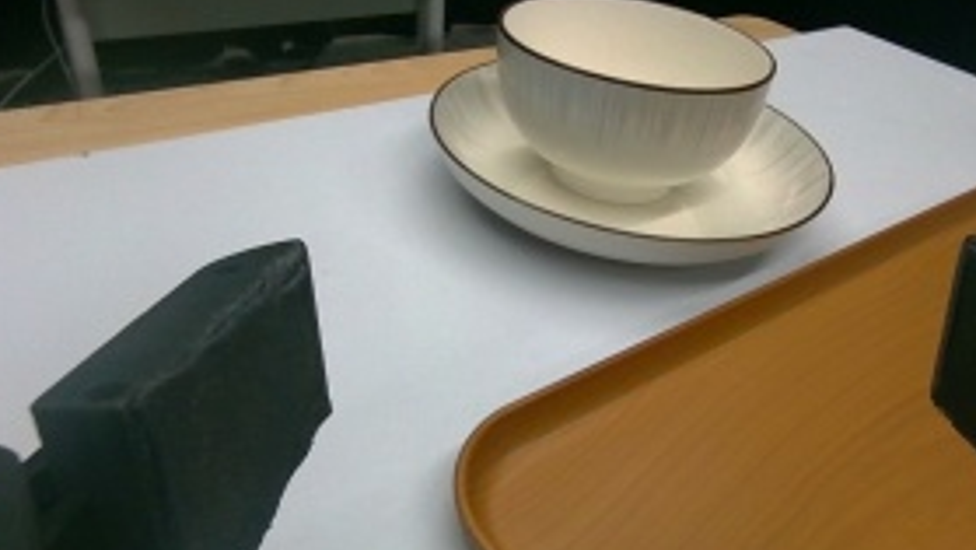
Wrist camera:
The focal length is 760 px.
<question>Is the bowl at (634, 113) thinner than 20 centimetres across? Yes or no?</question>
<answer>yes</answer>
<question>camera frame: the location of the bowl at (634, 113) relative to the plate at (722, 218), as left/right, up/down, forward/back distances? In centimeters, please.</question>
<answer>4.3 centimetres to the left, 3.0 centimetres up, 6.3 centimetres back</answer>
